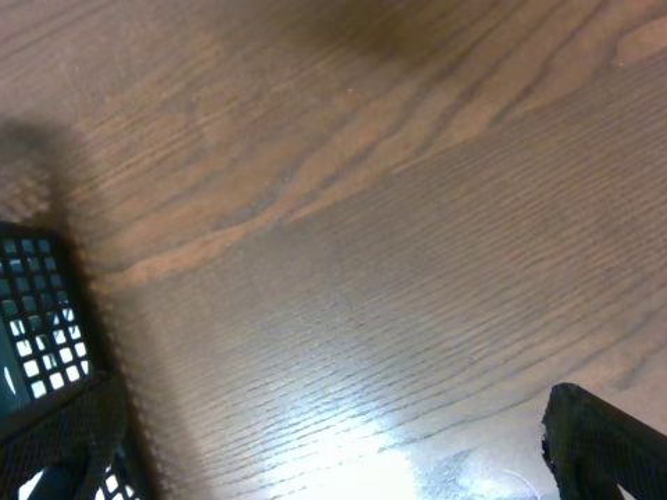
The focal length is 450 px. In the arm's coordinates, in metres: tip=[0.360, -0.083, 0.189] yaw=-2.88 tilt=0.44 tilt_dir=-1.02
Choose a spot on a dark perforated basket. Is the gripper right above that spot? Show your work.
Dark perforated basket: at (6, 352)
Where the gripper would land: (373, 300)
Offset right in the picture ≈ -0.191 m
Offset up in the picture ≈ -0.024 m
Picture right, in the arm's axes = (cos(yaw), sin(yaw)) = (cos(-2.88), sin(-2.88)) = (-0.966, -0.259)
Picture up, in the arm's axes = (-sin(yaw), cos(yaw)) = (0.259, -0.966)
Move = offset right × picture right + offset up × picture up = -0.191 × (-0.966, -0.259) + (-0.024) × (0.259, -0.966) = (0.178, 0.073) m
New position = tip + move = (0.360, -0.083) + (0.178, 0.073) = (0.538, -0.010) m
Distance to move = √(0.178² + 0.073²) = 0.192 m
Lined up (within 0.02 m)? 0.192 ≥ 0.02, so no
